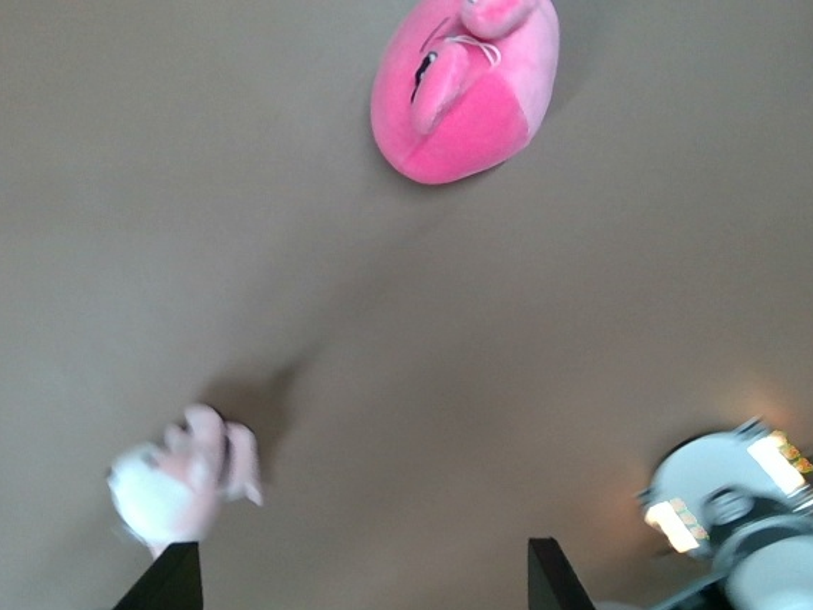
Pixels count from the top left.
Q1. What up/down adjustment of the end effector, in its own frame, centers it on the pink toy seen at <463, 86>? Answer in a sentence.
A1. Shift 0.226m up to line up.

Q2. From the wrist camera view, is the pink toy seen at <463, 86> on the gripper's left side? (Y/N)
A2. N

Q3. By how much should the gripper move forward to bring its tips level with the pink toy seen at <463, 86>? Tell me briefly.
A3. About 0.283m.

